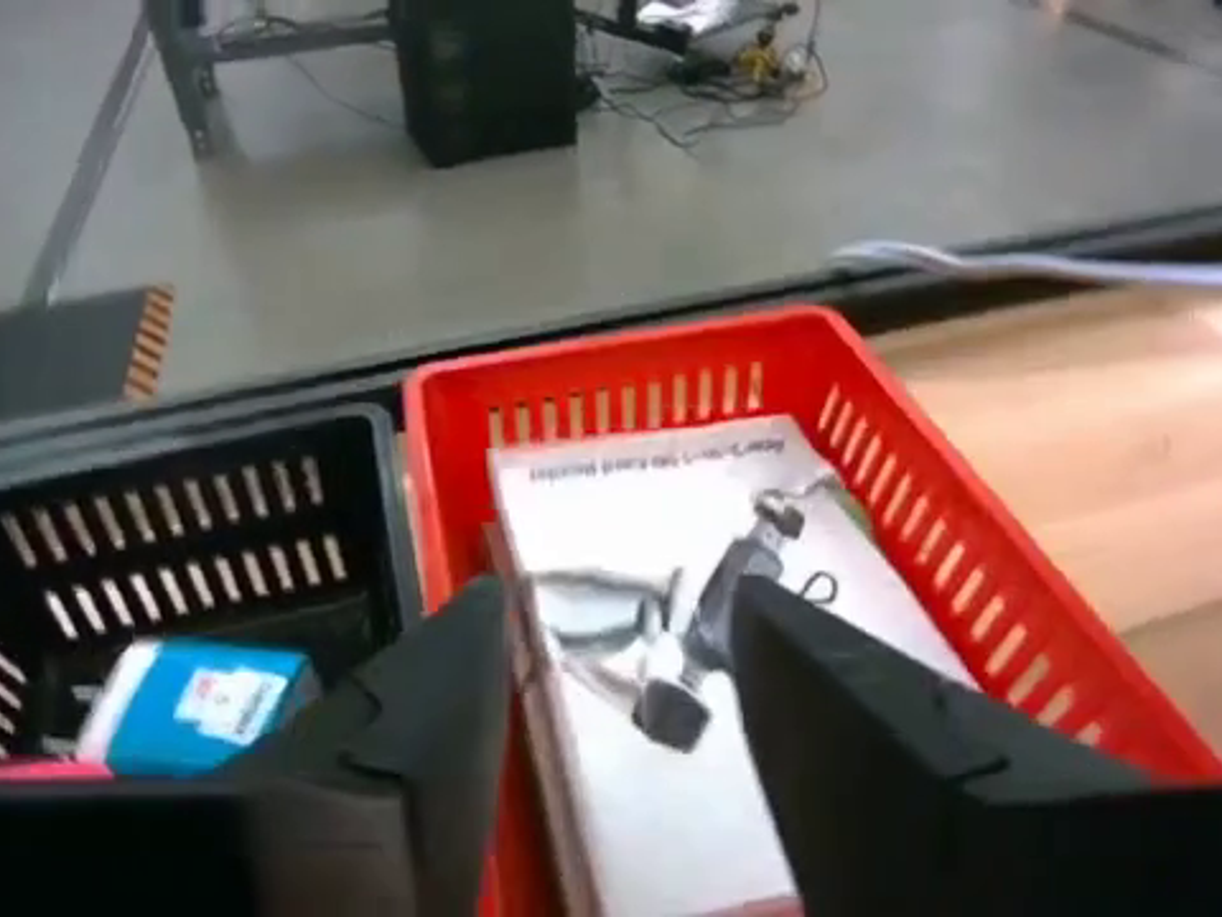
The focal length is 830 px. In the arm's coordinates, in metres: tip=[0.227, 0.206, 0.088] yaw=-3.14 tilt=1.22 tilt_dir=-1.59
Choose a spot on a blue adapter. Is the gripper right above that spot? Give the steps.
Blue adapter: at (197, 701)
Spot straight below the gripper: (577, 903)
Offset right in the image ≈ -0.080 m
Offset up in the image ≈ 0.026 m
Image right, in the arm's axes = (cos(yaw), sin(yaw)) = (cos(-3.14), sin(-3.14)) = (-1.000, -0.002)
Image up, in the arm's axes = (-sin(yaw), cos(yaw)) = (0.002, -1.000)
Move = offset right × image right + offset up × image up = -0.080 × (-1.000, -0.002) + 0.026 × (0.002, -1.000) = (0.080, -0.026) m
Goal = tip + move = (0.227, 0.206) + (0.080, -0.026) = (0.307, 0.180) m
Distance to move = √(0.080² + (-0.026)²) = 0.084 m
Lined up (within 0.02 m)? 0.084 ≥ 0.02, so no
